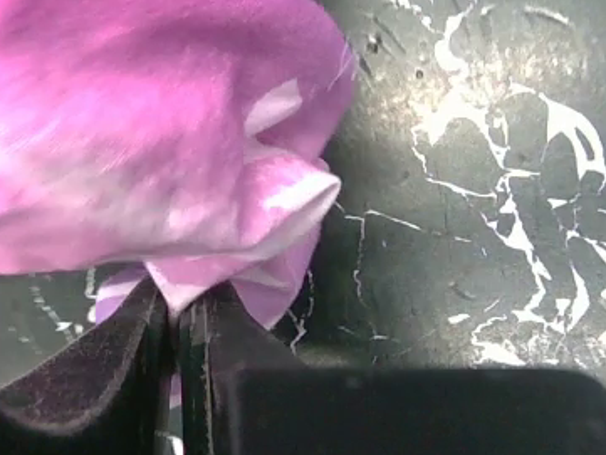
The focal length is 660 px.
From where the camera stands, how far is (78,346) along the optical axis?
3.60 inches

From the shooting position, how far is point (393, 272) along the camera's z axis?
0.22 m

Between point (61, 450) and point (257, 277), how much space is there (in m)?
0.10

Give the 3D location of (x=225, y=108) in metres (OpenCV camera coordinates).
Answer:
(-0.014, -0.022, 0.119)

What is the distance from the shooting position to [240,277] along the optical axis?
135mm

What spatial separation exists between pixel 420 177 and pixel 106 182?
13.0 centimetres

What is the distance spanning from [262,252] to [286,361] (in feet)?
0.14

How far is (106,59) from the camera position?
0.11m

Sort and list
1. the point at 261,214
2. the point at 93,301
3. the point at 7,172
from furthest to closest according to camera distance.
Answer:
1. the point at 93,301
2. the point at 261,214
3. the point at 7,172

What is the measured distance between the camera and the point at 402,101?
0.21 m

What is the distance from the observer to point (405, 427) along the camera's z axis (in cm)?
3.4

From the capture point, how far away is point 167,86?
112 mm

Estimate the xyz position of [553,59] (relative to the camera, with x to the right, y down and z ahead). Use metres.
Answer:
(0.075, -0.051, 0.208)

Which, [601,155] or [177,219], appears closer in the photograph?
[177,219]

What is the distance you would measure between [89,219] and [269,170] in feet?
0.12

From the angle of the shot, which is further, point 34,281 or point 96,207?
point 34,281

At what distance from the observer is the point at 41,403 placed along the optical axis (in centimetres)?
7.1

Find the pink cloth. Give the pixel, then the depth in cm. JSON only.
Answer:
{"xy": [15, 61], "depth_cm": 9.9}
